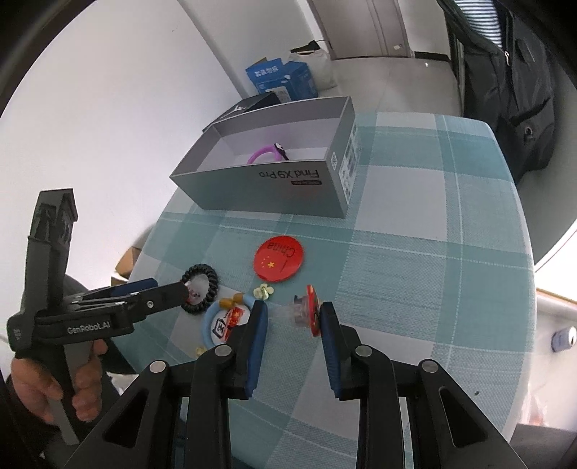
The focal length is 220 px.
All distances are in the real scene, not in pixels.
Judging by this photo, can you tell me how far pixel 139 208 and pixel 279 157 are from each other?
2.924 feet

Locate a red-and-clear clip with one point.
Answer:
(307,312)

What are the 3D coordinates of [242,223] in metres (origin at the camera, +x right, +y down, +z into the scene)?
(-0.052, -0.027, 0.218)

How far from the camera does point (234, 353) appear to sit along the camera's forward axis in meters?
0.072

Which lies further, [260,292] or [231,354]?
[260,292]

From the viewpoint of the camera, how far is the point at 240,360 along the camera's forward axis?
7.1 centimetres

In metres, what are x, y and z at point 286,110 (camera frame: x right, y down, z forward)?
(-0.008, -0.144, 0.198)

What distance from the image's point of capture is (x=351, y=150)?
6.77 inches

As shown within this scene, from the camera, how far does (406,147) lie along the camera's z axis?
188 mm

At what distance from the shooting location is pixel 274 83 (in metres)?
1.038

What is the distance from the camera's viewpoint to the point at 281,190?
0.170 metres

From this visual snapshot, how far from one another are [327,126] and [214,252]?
6.78 inches

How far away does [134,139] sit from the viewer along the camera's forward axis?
683 millimetres

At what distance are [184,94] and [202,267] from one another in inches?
42.20

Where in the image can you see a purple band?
(265,153)

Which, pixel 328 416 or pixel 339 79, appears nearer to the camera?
pixel 328 416

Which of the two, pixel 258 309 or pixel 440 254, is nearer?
pixel 258 309

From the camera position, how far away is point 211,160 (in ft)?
0.834

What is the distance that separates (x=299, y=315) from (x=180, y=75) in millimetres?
1203
